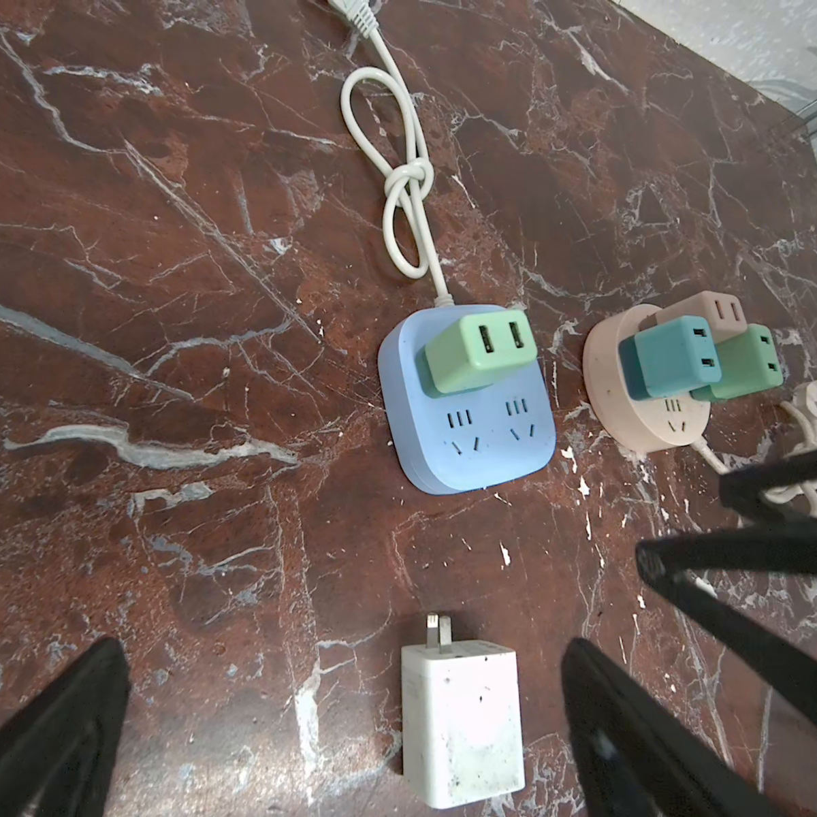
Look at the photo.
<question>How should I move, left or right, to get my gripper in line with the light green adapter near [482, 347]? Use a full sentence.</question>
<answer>Aligning the TCP with the light green adapter near [482, 347] requires a shift to the right.</answer>
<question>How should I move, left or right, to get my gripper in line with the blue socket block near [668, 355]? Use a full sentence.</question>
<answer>Aligning the TCP with the blue socket block near [668, 355] requires a shift to the right.</answer>
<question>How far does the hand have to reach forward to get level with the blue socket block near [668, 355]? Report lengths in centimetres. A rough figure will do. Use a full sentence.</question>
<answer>For the fingertips to be even with the blue socket block near [668, 355], the arm must advance 21 centimetres.</answer>
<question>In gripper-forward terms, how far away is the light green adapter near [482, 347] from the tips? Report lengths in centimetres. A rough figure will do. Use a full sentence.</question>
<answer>Ignoring sideways offset, the light green adapter near [482, 347] is ahead of the fingertips along the gripper's pointing direction by 14 centimetres.</answer>
